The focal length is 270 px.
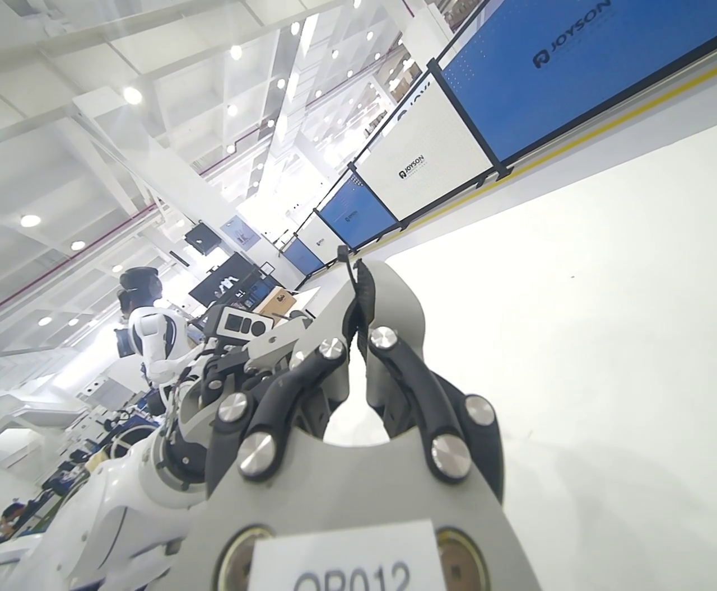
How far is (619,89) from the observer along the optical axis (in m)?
1.55

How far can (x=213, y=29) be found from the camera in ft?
11.80

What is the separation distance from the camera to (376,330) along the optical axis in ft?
0.30

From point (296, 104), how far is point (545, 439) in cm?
661.8

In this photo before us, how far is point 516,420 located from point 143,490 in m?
0.32

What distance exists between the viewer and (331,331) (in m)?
0.10

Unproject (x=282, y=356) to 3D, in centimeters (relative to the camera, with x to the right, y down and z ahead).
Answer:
(-5.7, 5.1, 17.9)

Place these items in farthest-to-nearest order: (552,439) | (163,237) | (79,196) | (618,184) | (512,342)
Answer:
(163,237) > (79,196) > (618,184) > (512,342) > (552,439)

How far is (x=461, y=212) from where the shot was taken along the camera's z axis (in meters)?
2.35

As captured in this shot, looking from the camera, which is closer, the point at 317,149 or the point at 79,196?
the point at 79,196

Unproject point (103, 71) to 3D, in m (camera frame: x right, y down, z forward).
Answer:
(-3.088, -2.534, 2.925)

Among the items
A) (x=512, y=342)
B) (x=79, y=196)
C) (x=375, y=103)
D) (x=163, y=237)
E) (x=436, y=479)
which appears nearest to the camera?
(x=436, y=479)

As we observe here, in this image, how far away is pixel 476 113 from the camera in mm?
2014

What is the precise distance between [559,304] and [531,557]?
8.44 inches

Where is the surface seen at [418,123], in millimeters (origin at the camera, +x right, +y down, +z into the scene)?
(513, -1468, 2311)

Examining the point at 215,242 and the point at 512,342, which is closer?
the point at 512,342

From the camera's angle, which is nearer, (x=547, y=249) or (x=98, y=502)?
(x=98, y=502)

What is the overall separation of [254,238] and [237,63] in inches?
110.39

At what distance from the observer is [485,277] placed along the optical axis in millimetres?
397

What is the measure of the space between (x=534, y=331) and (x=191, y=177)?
4.78 m

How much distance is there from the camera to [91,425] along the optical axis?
11.969ft

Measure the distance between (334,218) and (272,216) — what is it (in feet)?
8.39

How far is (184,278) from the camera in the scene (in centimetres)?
491.1
